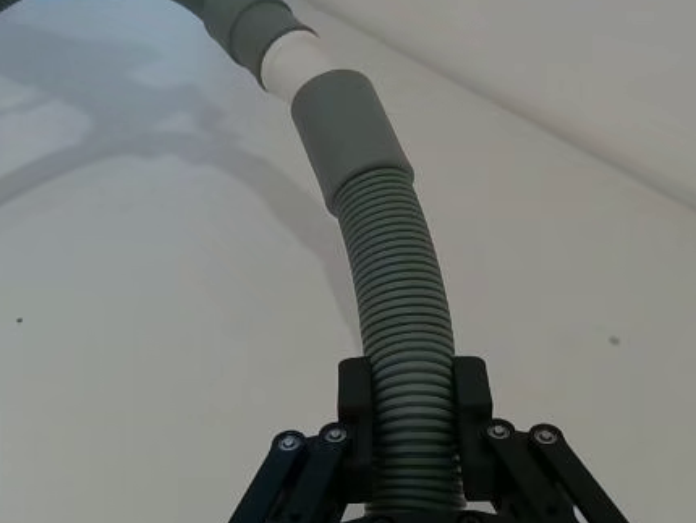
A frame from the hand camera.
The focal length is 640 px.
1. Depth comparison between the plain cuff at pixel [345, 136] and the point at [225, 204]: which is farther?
The point at [225, 204].
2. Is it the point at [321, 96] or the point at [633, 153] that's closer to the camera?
The point at [321, 96].
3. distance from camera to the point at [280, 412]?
28.3cm.
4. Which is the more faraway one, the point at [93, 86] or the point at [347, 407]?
The point at [93, 86].
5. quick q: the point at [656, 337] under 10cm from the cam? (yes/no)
No.
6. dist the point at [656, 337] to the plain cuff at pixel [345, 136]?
22.6cm.
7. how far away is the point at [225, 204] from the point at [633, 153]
28.5cm.
